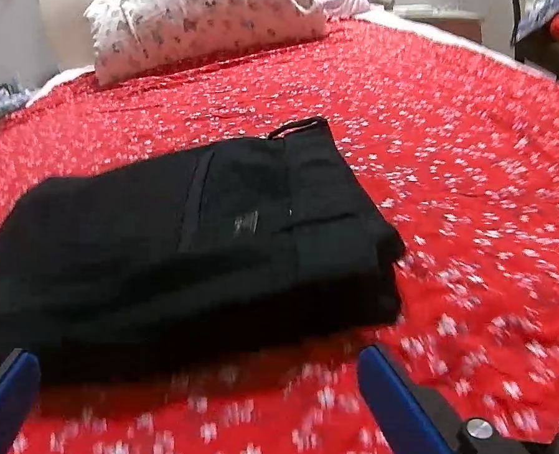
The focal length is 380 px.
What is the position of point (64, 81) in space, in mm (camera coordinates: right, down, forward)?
(-822, -593, 1265)

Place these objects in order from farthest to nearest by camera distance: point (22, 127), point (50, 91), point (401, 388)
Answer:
point (50, 91), point (22, 127), point (401, 388)

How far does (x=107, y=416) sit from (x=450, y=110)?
19.84 inches

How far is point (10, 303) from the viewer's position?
8.09 inches

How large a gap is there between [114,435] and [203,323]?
0.08m

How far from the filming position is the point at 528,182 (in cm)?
30.7

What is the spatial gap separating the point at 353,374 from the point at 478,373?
0.07 metres

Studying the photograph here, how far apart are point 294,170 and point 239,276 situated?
0.12 m

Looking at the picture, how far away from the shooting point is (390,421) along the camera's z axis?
9.1 cm

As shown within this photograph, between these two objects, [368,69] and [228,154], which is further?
[368,69]

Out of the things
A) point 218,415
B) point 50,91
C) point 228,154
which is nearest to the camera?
point 218,415

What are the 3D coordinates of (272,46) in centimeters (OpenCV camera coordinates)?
(0.0, -50.1, 98.8)

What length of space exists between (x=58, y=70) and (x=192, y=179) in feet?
5.87

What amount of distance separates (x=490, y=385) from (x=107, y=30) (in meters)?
1.17

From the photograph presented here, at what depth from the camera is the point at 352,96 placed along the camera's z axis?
55.0cm

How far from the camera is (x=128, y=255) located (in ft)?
0.71

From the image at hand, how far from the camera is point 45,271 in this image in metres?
0.23

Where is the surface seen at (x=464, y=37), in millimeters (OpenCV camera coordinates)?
(867, -831, 1424)

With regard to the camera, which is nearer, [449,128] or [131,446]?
[131,446]

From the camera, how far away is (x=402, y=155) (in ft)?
1.22

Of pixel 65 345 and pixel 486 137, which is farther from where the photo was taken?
pixel 486 137

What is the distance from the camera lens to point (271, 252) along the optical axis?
198 mm

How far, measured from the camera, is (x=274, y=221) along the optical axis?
0.23 m
